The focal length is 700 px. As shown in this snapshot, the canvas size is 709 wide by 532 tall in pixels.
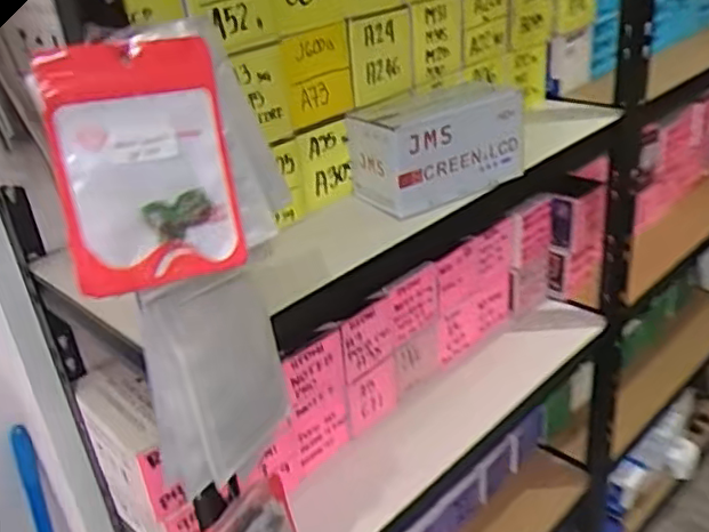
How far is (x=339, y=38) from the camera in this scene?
709mm

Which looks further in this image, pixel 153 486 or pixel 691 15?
pixel 691 15

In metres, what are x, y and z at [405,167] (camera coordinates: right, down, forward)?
(0.052, -0.100, 0.709)

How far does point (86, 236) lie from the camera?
1.359 feet

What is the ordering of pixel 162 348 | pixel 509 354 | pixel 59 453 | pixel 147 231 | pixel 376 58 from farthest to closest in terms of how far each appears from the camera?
pixel 509 354, pixel 59 453, pixel 376 58, pixel 162 348, pixel 147 231

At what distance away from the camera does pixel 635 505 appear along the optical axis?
1541 millimetres

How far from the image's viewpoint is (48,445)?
0.884m

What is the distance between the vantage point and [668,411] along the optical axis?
1459mm

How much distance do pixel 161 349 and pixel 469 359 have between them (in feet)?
2.185

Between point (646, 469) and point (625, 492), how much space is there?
0.241 feet

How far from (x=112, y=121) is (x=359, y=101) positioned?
38.8 cm

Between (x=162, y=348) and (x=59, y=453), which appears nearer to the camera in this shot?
(x=162, y=348)

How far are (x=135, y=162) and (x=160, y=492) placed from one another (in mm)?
416

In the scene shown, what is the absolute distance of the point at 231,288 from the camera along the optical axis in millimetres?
519

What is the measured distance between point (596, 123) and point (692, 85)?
0.878ft

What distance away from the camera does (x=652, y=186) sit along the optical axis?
4.391ft

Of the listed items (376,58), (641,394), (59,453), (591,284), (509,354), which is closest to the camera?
(376,58)

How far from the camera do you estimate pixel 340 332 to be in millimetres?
846

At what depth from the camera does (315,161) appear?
28.95 inches

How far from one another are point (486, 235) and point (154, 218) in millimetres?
673

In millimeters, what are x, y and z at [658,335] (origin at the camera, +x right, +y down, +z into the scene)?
(731, 166, 1693)

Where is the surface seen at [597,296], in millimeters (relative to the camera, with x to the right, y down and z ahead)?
(403, 50, 1166)
